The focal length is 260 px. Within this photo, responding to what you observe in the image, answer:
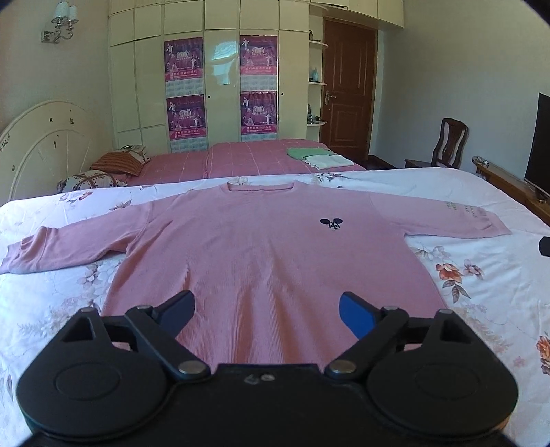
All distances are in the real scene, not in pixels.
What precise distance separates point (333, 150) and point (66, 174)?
10.020 feet

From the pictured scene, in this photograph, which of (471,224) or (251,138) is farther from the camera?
(251,138)

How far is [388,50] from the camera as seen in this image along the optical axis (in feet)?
8.013

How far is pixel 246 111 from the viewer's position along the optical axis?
7.782 feet

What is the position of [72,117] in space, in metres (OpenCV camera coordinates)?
(-1.356, -0.796, 1.227)

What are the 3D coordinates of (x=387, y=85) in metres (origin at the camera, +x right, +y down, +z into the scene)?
(1.573, -1.966, 2.723)

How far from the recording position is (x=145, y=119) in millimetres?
2132

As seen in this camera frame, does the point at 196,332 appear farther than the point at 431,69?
No

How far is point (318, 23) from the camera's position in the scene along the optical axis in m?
2.266

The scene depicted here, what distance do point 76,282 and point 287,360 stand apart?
1.164 ft

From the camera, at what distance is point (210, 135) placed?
2410mm

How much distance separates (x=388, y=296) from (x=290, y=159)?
1.398 metres

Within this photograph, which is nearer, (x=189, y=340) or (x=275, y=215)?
(x=189, y=340)

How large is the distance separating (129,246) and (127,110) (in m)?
2.346

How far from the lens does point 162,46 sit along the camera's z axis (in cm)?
179.3

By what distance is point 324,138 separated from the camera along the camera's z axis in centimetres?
313.0

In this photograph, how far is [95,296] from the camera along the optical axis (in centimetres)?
31.4

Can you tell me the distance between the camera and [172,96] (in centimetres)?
210.2

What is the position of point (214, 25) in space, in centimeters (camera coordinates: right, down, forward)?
(-52.6, -198.5, 179.9)

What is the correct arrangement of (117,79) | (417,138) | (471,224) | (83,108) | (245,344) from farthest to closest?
(417,138) > (117,79) > (83,108) > (471,224) > (245,344)

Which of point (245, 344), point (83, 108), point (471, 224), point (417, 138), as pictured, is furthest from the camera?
point (417, 138)

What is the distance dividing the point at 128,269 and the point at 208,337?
18.8 centimetres

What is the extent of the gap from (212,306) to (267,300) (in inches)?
2.76
